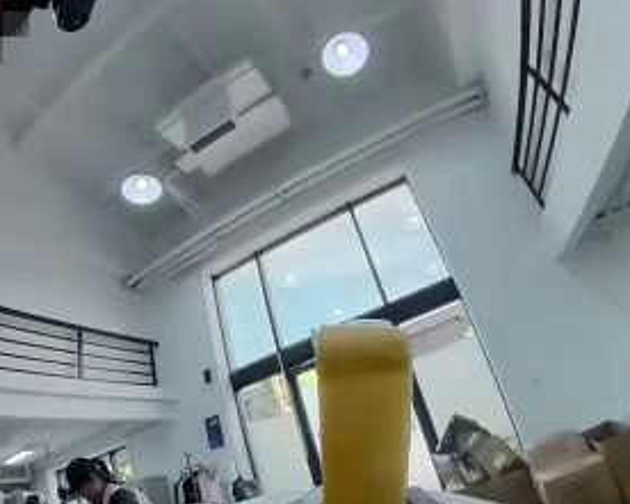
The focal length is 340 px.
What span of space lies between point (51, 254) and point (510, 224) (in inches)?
236.57

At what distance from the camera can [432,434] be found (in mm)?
3373

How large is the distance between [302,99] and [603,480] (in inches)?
216.90

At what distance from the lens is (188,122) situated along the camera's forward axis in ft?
12.993

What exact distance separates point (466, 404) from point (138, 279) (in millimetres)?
5124

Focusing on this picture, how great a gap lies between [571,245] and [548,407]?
170.8 cm

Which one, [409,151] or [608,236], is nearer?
[608,236]

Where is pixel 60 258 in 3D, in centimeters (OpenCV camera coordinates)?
(-361.0, -3.0, 447.9)

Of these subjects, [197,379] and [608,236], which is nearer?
[608,236]

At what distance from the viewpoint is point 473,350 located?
3.579 meters

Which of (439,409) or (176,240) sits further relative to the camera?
(176,240)

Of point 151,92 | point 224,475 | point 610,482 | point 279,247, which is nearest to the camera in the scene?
point 610,482

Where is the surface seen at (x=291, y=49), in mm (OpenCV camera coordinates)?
(-350, -2605, 4290)

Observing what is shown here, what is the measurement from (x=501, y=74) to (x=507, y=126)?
0.705 metres

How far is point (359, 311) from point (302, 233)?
1561 millimetres

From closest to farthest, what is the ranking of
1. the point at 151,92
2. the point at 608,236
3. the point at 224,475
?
the point at 608,236, the point at 224,475, the point at 151,92

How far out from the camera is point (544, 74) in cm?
245.9

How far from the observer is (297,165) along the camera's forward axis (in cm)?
518.5

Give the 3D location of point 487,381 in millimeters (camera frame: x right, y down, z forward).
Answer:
(1925, 1421, 3359)

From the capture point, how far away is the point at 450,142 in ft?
14.872

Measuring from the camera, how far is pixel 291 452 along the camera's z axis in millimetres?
3993

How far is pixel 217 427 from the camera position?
166.51 inches

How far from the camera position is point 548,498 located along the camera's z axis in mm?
1723
